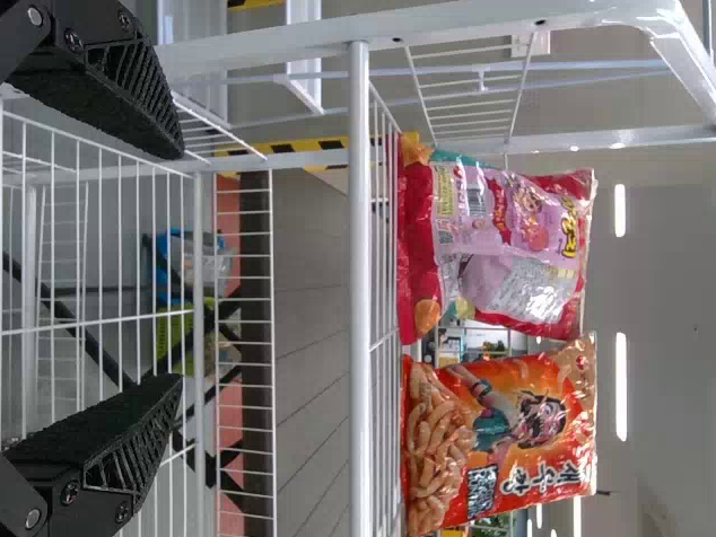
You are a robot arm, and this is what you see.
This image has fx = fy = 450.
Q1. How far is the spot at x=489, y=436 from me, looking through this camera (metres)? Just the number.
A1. 0.428

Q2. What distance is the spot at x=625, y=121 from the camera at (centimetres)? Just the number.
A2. 132.4

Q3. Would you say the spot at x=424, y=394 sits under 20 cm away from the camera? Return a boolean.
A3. false

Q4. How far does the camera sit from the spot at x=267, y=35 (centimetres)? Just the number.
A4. 25.6

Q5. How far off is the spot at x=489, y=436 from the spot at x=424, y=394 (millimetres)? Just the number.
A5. 78

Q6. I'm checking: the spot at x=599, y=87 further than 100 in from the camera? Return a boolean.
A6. false

